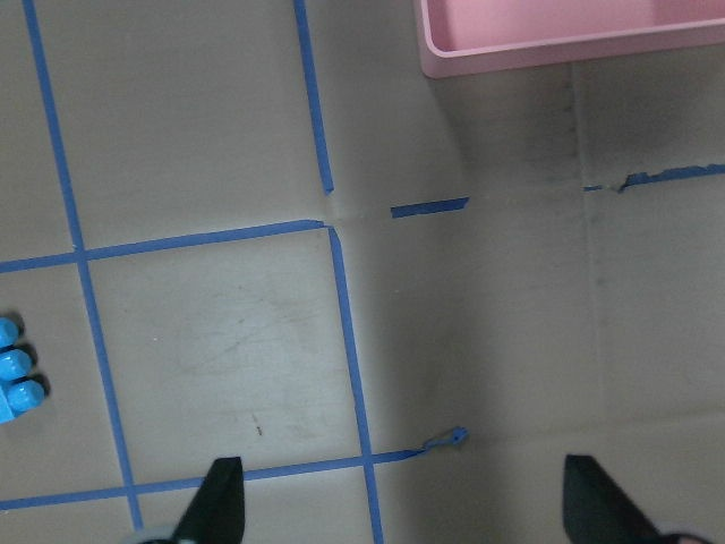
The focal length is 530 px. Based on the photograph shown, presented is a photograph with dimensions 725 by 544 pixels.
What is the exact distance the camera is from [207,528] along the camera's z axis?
113 millimetres

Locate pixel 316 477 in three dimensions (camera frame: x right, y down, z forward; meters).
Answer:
(-0.049, 0.203, 0.524)

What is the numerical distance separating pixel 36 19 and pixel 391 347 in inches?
17.25

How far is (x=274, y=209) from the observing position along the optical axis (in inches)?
19.28

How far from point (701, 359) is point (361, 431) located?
1.113 ft

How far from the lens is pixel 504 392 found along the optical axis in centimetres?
51.4

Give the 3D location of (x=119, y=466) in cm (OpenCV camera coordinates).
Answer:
(-24.4, 19.1, 52.1)

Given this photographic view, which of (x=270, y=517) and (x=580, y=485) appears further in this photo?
(x=270, y=517)

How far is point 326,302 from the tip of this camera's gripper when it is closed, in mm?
346

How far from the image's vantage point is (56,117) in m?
0.48

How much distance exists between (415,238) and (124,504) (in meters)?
0.39

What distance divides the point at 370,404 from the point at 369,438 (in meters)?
0.04

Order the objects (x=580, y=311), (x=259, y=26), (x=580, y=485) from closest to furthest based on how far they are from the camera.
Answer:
(x=580, y=485) → (x=259, y=26) → (x=580, y=311)

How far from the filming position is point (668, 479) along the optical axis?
52.7 centimetres

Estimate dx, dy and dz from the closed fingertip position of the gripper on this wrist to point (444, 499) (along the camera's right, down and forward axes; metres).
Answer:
(0.067, 0.169, 0.367)

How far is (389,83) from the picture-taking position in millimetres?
476

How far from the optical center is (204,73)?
0.47 meters

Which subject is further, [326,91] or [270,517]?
[270,517]

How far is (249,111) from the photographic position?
0.48m

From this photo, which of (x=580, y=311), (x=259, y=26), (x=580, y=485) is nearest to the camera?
(x=580, y=485)

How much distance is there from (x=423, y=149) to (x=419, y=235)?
0.260ft

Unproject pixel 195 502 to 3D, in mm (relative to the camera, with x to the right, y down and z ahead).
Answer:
(-39, 52, 120)

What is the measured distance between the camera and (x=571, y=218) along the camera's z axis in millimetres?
493

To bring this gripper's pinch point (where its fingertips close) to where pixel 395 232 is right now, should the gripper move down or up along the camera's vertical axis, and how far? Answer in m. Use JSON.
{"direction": "up", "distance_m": 0.096}

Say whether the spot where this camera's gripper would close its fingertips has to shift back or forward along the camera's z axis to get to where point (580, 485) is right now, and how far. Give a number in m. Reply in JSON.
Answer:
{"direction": "back", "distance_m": 0.027}

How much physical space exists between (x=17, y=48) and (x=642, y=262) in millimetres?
608

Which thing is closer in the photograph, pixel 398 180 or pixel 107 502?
pixel 398 180
